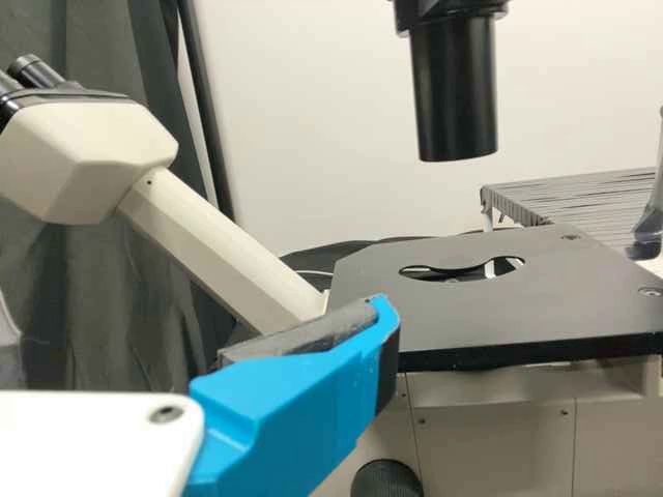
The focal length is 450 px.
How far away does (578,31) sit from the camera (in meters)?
0.877

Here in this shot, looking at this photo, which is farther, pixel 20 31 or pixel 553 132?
pixel 553 132

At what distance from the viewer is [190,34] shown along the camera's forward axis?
992mm

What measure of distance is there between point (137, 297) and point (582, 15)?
1.048 metres

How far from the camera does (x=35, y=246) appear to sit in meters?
0.777

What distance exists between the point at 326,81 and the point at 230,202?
36.0 cm

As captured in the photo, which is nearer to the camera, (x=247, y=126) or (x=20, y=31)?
(x=20, y=31)

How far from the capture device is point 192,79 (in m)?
1.030

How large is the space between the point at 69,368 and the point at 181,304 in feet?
0.907

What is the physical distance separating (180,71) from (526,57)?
0.737m

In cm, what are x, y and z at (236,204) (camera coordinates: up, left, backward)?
(10.8, 23.0, -109.7)

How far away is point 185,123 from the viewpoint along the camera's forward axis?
3.411ft

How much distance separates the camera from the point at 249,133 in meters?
1.044

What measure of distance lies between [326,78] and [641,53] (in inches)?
24.07

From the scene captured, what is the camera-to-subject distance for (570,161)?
94.4 cm

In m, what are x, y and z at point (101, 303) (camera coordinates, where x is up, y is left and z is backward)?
(-0.107, 0.450, -0.891)

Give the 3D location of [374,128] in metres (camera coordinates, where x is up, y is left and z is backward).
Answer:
(0.264, -0.094, -0.994)

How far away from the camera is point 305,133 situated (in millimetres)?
1022

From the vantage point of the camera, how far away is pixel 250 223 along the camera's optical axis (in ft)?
3.621

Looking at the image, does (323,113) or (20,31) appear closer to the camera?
(20,31)

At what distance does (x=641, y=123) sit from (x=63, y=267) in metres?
1.132
